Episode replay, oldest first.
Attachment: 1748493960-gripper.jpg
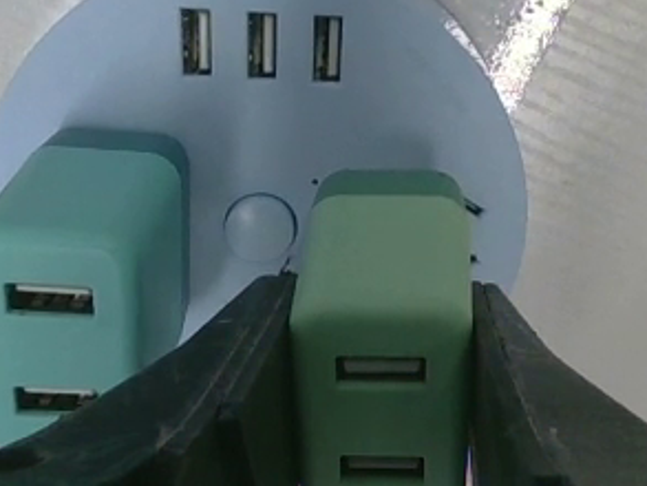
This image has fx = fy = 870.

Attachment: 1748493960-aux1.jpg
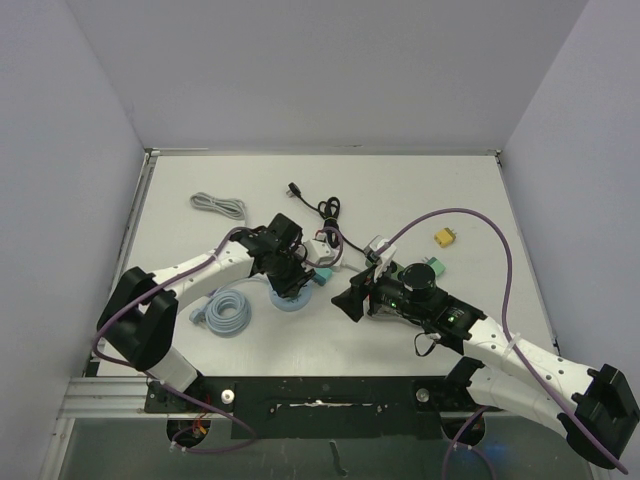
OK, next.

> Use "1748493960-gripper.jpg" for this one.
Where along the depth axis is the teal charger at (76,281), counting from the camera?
Approx. 129 millimeters
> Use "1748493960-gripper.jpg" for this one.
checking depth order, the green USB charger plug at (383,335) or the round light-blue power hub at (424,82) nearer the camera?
The green USB charger plug
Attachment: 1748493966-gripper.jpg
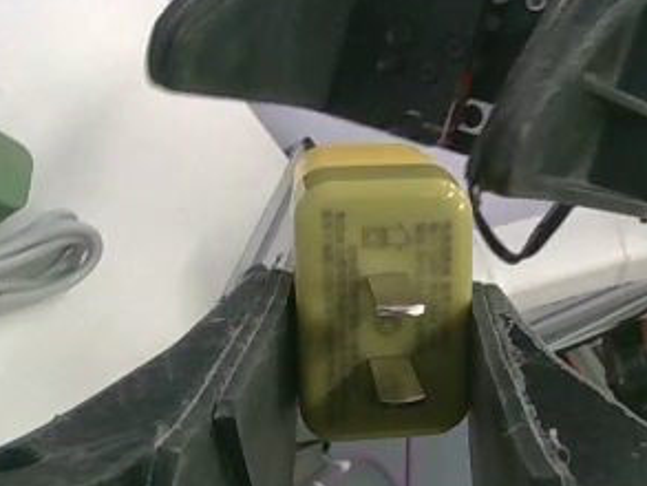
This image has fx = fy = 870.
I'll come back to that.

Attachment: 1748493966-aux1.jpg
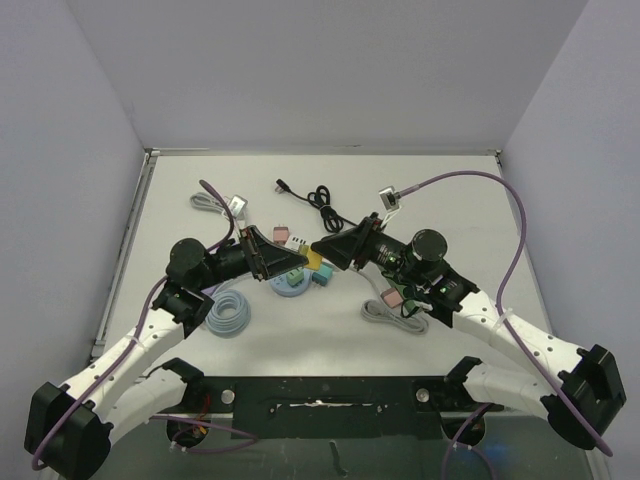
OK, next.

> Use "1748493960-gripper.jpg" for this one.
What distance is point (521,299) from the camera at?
Approx. 214 millimeters
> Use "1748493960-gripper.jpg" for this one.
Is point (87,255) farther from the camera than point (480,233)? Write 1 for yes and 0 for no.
0
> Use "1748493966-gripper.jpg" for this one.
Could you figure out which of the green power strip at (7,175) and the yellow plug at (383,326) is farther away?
The green power strip
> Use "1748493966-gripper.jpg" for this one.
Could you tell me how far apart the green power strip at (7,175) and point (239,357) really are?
Approx. 406 millimeters
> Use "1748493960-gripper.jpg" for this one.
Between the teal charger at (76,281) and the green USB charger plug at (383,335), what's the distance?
Approx. 45 millimeters
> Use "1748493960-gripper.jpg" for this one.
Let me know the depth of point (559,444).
Approx. 77 millimeters
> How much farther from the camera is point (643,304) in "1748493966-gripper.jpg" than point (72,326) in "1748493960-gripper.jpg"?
569 millimeters
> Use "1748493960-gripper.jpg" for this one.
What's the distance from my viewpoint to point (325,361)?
Approx. 122 millimeters
